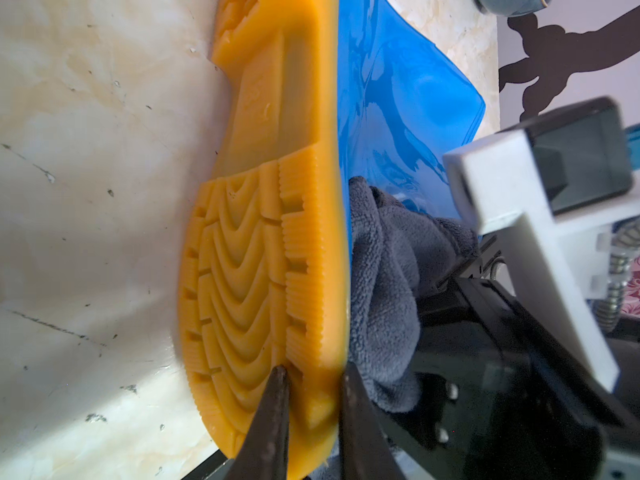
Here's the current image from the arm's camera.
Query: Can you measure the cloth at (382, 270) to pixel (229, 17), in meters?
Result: 0.12
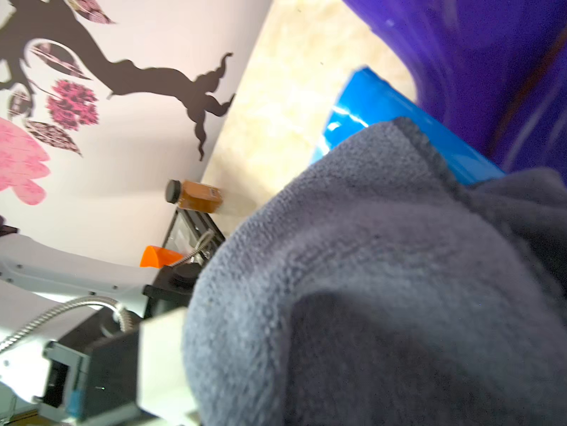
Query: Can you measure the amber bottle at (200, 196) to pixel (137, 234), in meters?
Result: 0.29
